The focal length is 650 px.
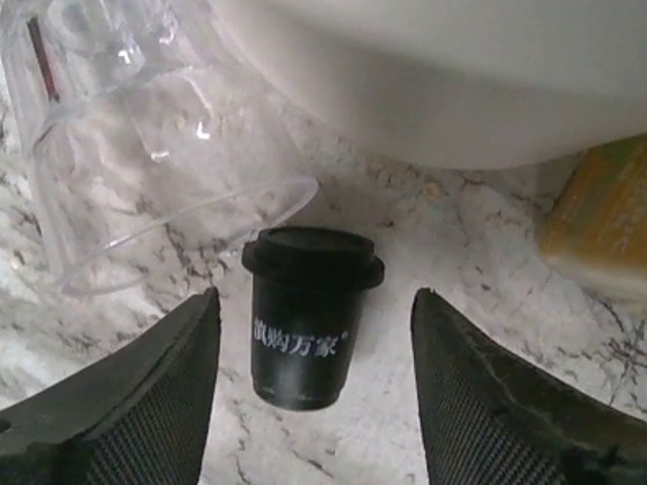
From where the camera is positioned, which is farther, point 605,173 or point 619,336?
point 619,336

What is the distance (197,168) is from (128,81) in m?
0.031

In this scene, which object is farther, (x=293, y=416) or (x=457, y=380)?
(x=293, y=416)

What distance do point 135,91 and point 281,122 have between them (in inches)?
1.67

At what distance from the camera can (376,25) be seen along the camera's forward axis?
8.4cm

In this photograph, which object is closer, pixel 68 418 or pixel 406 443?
pixel 68 418

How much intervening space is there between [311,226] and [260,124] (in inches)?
1.26

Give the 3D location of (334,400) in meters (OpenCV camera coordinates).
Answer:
(0.003, 0.041, 0.170)

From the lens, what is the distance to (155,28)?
0.593 ft

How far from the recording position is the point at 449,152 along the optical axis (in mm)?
150

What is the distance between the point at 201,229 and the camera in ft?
0.605

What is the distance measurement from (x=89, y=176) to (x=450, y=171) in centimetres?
10.3

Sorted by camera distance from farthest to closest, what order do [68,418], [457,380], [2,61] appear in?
[2,61]
[457,380]
[68,418]

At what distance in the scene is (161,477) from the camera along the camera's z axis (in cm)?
9.4

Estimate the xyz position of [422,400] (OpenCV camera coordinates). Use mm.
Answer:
(20, 32, 131)

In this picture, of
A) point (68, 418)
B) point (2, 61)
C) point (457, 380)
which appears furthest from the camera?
point (2, 61)

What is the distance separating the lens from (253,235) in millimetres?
184

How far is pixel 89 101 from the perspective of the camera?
18.2 centimetres

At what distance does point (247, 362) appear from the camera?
0.187 metres

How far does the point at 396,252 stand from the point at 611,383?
0.073 m

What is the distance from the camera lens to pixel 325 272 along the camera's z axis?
15.4cm

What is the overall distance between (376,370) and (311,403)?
2.8 cm

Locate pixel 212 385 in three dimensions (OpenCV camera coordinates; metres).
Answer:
(-0.023, 0.030, 0.136)
